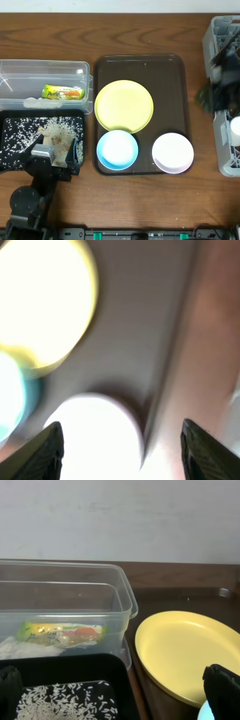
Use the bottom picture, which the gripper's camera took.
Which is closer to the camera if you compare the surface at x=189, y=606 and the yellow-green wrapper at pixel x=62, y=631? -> It's the yellow-green wrapper at pixel x=62, y=631.
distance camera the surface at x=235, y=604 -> It's roughly 47.7 centimetres from the lens.
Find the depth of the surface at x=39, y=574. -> About 32.5 centimetres from the camera.
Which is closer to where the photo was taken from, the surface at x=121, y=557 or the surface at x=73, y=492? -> It's the surface at x=73, y=492.
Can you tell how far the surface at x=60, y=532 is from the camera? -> It's 54.0 centimetres away.
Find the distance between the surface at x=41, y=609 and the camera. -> Somewhere near 36.6 centimetres.
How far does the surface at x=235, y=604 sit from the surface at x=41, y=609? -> 40.0 centimetres or so.
